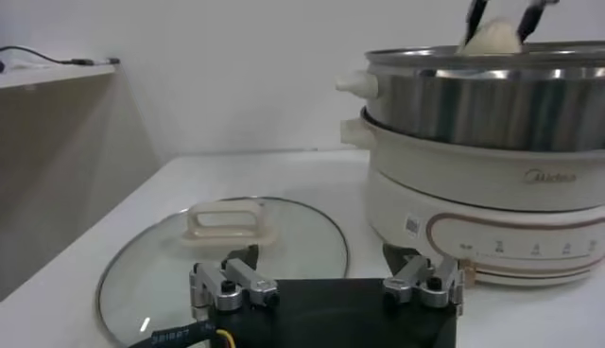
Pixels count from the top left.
| shallower of the steamer near (482, 152) and the point at (329, 137) | the steamer near (482, 152) |
| farther target (the held bun near (491, 39), the point at (402, 57)) | the held bun near (491, 39) |
| deeper object, the point at (337, 136) vs the point at (503, 220) | the point at (337, 136) |
| d(the held bun near (491, 39), the steamer near (482, 152)) | 203 mm |
| farther target (the point at (160, 78), the point at (248, 204)) | the point at (160, 78) |
| the point at (160, 78) / the point at (337, 136) distance | 406 mm |
| the point at (214, 163) distance from lens | 677 mm |
